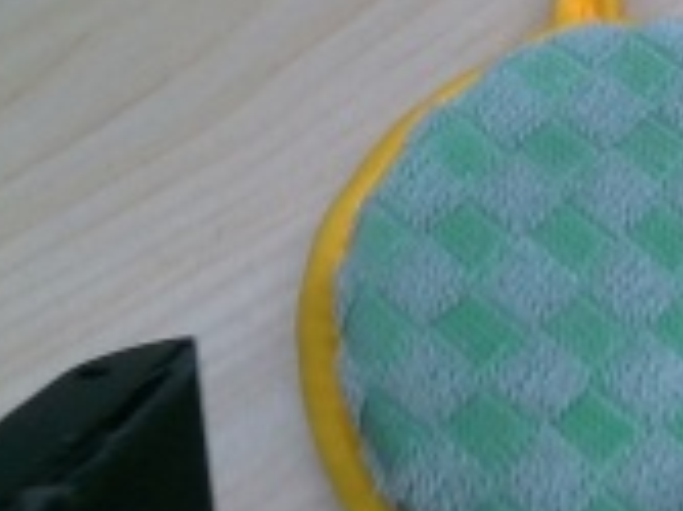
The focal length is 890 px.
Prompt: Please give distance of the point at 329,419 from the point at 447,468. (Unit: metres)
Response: approx 0.029 metres

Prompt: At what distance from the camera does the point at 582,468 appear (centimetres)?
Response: The camera is 12.6 centimetres from the point at 582,468.

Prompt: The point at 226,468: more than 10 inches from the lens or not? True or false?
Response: False.

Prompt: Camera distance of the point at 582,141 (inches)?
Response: Roughly 5.8 inches.

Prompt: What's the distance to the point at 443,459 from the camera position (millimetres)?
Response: About 131 millimetres from the camera.

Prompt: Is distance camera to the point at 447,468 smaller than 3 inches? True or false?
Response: False.

